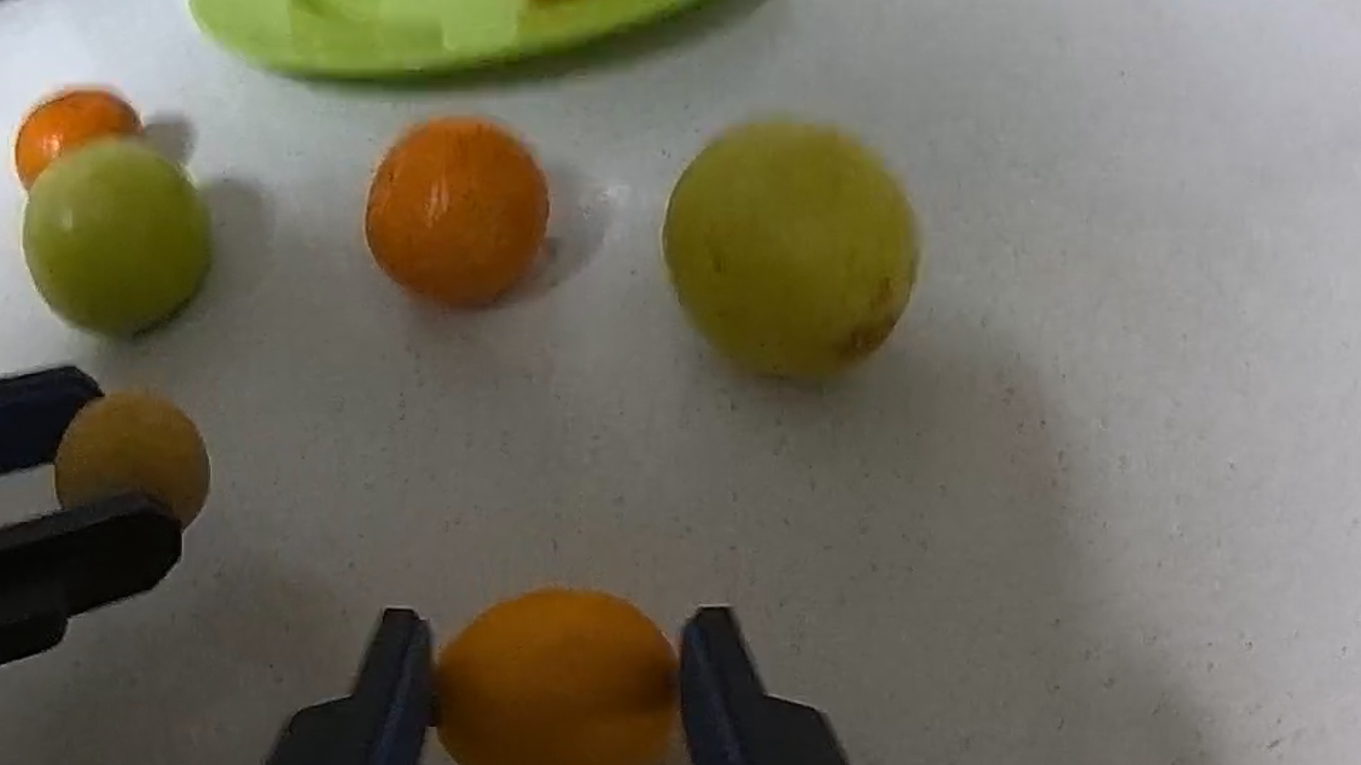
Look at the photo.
How wide does the hand have to open to take the greenish fruit seen at (791, 243)?
Options: 0.025m | 0.049m | 0.094m | 0.183m
=> 0.049m
Please identify which of the orange fruit seen at (553, 693) and the greenish fruit seen at (791, 243) is nearest the camera.
Options: the orange fruit | the greenish fruit
=> the orange fruit
how far the green plate seen at (427, 6) from the orange fruit seen at (553, 693)
Options: 0.031m | 0.232m | 0.119m | 0.061m
=> 0.232m
